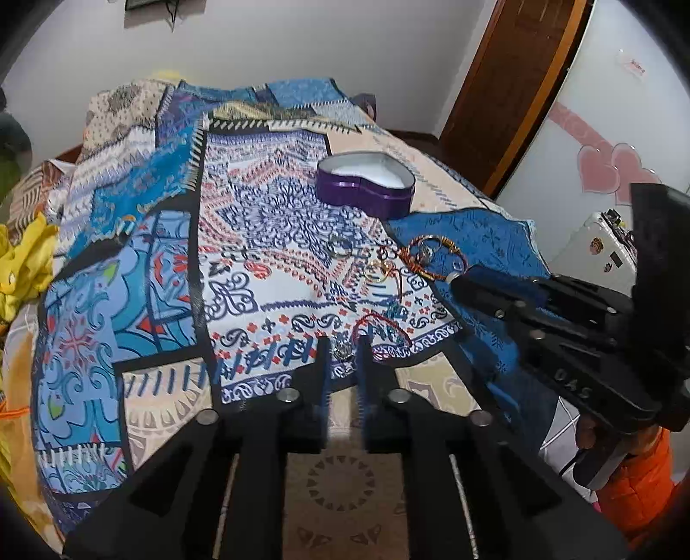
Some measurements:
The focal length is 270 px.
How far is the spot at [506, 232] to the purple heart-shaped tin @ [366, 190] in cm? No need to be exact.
~16 centimetres
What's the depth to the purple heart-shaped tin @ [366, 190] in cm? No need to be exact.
~23 centimetres
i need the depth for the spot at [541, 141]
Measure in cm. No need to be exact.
~82 centimetres
